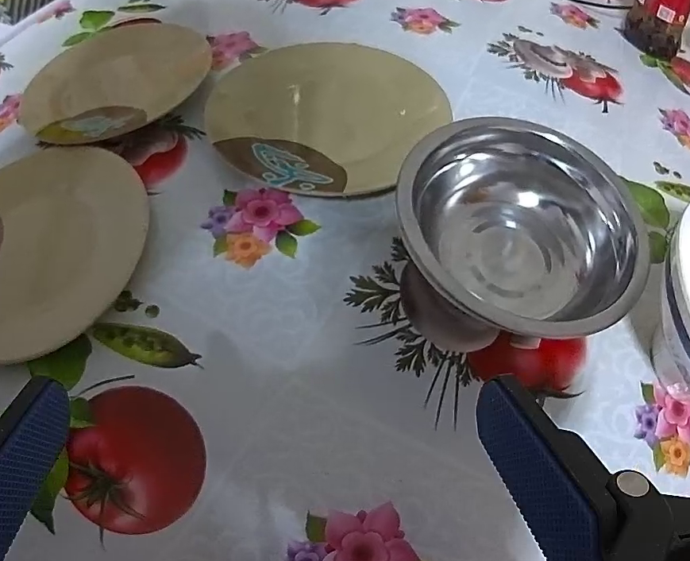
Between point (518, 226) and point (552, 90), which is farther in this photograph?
point (552, 90)

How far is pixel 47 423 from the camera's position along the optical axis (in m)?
0.088

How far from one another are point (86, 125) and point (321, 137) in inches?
6.16

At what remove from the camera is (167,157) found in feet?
0.912

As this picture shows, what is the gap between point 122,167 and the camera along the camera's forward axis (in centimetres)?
25.5

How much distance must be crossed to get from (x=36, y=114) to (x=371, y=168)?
238mm

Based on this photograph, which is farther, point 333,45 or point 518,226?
point 333,45

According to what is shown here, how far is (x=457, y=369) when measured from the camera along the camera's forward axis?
215mm

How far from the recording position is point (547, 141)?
0.241 m

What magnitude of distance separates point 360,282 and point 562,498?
0.168 m

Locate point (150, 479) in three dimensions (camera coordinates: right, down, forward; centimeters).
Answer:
(-7.8, 8.5, 18.2)

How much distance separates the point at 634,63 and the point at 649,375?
31.3cm

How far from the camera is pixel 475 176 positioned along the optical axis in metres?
0.246

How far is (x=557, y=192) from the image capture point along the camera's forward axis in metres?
0.244

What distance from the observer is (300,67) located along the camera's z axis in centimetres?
30.9

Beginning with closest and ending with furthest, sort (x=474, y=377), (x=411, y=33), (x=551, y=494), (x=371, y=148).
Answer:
(x=551, y=494)
(x=474, y=377)
(x=371, y=148)
(x=411, y=33)

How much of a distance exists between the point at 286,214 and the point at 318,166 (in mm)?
31

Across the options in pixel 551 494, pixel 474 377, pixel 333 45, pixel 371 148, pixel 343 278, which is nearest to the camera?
pixel 551 494

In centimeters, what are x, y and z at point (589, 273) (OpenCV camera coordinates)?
(12.4, -0.1, 22.6)

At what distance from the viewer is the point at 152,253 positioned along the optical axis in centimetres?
24.1

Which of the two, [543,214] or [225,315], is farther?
[543,214]

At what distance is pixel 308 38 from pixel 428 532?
1.129ft

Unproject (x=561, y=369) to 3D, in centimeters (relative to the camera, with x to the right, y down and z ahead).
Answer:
(10.4, 4.3, 21.5)
